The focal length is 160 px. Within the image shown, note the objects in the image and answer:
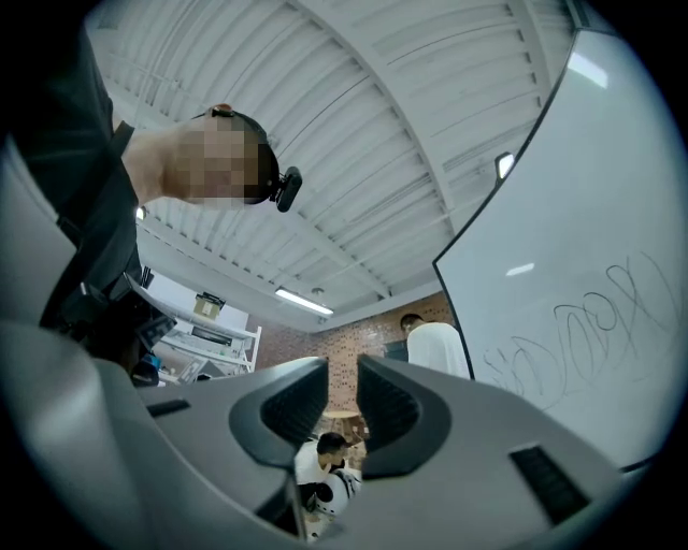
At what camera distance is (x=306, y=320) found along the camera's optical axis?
398.9 centimetres

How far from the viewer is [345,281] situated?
3.026m

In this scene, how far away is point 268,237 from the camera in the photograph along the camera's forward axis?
2.112 meters

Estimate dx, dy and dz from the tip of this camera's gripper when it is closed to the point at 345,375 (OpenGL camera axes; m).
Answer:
(0.105, -1.992, -2.828)

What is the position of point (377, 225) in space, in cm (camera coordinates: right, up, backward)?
(47.4, 61.6, -200.1)

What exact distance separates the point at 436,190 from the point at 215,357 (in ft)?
11.803

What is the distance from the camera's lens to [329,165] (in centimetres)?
142.1

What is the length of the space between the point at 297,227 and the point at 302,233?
0.107 metres

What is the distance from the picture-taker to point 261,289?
110.88 inches

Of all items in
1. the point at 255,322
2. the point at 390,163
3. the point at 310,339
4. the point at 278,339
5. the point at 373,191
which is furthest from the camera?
the point at 255,322

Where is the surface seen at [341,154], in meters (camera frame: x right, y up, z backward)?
(0.006, 1.121, -1.329)

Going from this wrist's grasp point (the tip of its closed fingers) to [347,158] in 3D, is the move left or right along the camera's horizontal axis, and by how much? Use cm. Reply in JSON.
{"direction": "right", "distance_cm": 7.4}

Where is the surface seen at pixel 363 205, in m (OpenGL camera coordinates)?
(0.267, 0.778, -1.781)

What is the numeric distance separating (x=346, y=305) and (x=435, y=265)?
321.6 cm

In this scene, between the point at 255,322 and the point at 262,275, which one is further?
the point at 255,322

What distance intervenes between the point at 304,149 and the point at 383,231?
1.342 m

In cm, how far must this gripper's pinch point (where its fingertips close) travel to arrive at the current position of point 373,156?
173.2

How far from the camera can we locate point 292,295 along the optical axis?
8.186ft

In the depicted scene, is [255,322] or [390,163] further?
[255,322]

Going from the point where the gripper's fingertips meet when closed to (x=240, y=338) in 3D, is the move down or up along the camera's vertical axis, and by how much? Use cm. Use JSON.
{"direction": "down", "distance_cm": 111.4}

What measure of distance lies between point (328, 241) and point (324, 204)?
1.694 feet

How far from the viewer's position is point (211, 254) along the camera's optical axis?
2272 millimetres

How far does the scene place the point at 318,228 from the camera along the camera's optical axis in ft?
6.674

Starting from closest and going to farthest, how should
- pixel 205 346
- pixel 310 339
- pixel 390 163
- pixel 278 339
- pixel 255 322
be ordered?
1. pixel 390 163
2. pixel 205 346
3. pixel 310 339
4. pixel 278 339
5. pixel 255 322

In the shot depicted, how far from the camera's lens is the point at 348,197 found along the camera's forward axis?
1694 millimetres

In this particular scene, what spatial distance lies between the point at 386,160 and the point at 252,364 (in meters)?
3.047

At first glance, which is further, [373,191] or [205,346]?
[205,346]
